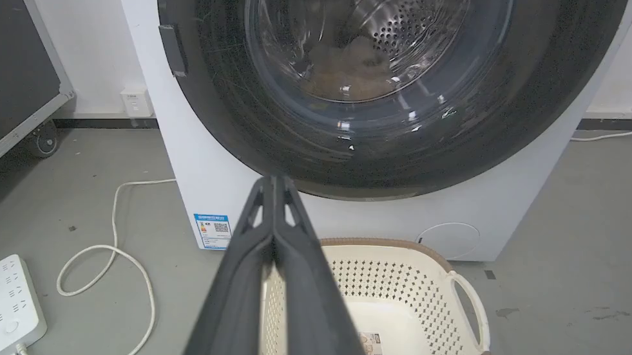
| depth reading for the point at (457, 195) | 22.5 inches |
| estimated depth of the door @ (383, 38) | 17.3 inches |
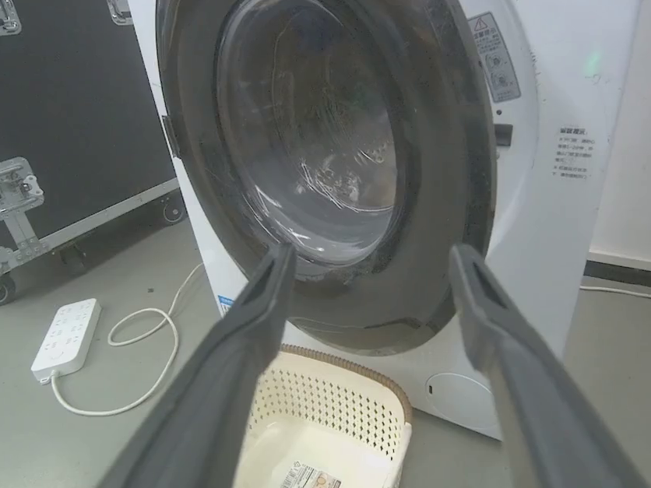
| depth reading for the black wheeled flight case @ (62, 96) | 42.5 inches |
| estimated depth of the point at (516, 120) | 15.1 inches |
